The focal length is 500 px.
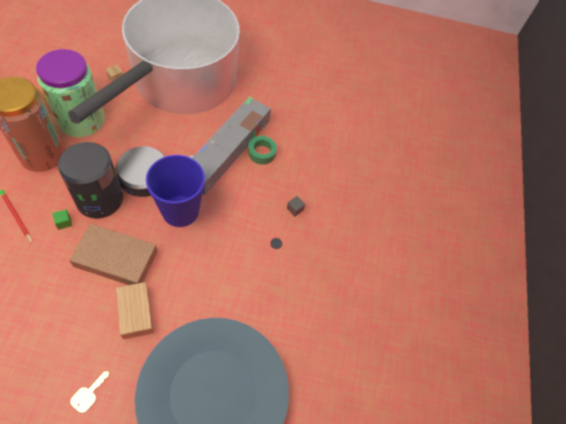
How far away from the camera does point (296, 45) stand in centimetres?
103.9

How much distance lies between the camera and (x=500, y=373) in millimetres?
735

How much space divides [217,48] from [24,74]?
36.4 centimetres

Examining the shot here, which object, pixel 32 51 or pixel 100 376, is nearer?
pixel 100 376

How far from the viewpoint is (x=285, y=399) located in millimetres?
669

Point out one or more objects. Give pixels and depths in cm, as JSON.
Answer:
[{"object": "key", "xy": [87, 395], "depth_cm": 66.0}, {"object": "pot", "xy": [178, 47], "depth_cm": 99.6}, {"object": "can", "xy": [91, 179], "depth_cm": 70.4}, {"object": "jar", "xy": [68, 90], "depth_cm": 77.0}]

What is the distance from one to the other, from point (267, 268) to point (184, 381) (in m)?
0.205

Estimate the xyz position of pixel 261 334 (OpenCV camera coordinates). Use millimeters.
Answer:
(-31, 174, 709)

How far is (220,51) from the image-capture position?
1002 mm

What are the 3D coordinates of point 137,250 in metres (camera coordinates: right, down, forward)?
(-0.217, 0.057, 0.746)

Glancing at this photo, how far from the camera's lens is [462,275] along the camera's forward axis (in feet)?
2.656

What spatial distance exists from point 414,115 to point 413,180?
0.513 feet

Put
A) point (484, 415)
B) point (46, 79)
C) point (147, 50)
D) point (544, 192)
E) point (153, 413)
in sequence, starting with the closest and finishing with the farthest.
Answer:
point (153, 413), point (484, 415), point (46, 79), point (544, 192), point (147, 50)

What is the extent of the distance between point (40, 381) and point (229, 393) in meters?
0.252

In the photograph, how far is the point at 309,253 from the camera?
80.2 centimetres

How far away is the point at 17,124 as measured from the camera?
71.7 cm

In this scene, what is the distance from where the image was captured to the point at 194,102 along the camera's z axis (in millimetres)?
893

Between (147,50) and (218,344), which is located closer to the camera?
(218,344)
